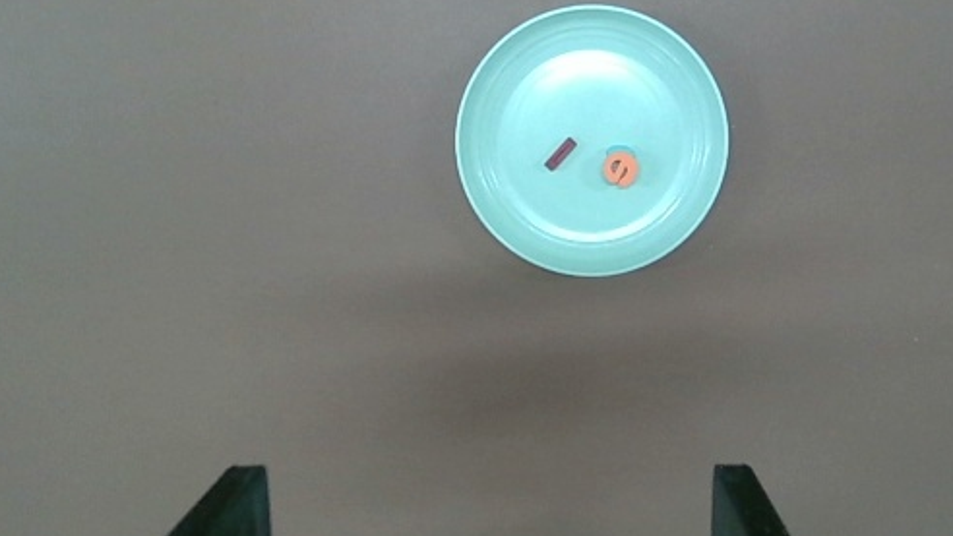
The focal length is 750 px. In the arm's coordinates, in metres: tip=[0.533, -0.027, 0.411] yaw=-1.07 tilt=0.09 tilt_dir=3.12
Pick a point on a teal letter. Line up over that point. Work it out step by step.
Teal letter: at (616, 148)
Where the gripper would land: (550, 193)
Error right in the picture ≈ 0.049 m
Error up in the picture ≈ 0.034 m
Picture right, in the arm's axes = (cos(yaw), sin(yaw)) = (cos(-1.07), sin(-1.07)) = (0.480, -0.877)
Picture up, in the arm's axes = (-sin(yaw), cos(yaw)) = (0.877, 0.480)
Move = error right * picture right + error up * picture up = 0.049 * (0.480, -0.877) + 0.034 * (0.877, 0.480) = (0.053, -0.027) m
Target = tip + move = (0.533, -0.027) + (0.053, -0.027) = (0.586, -0.054) m
Distance to move = sqrt(0.053^2 + (-0.027)^2) = 0.059 m
Lined up before moving (within 0.02 m)? 0.059 >= 0.02, so no
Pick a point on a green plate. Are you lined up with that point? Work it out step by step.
Green plate: at (537, 209)
Where the gripper would land: (550, 193)
Error right in the picture ≈ -0.010 m
Error up in the picture ≈ -0.013 m
Picture right, in the arm's axes = (cos(yaw), sin(yaw)) = (cos(-1.07), sin(-1.07)) = (0.480, -0.877)
Picture up, in the arm's axes = (-sin(yaw), cos(yaw)) = (0.877, 0.480)
Move = error right * picture right + error up * picture up = -0.010 * (0.480, -0.877) + (-0.013) * (0.877, 0.480) = (-0.016, 0.003) m
Target = tip + move = (0.533, -0.027) + (-0.016, 0.003) = (0.517, -0.024) m
Distance to move = sqrt((-0.016)^2 + 0.003^2) = 0.016 m
Lined up (within 0.02 m)? 0.016 < 0.02, so yes
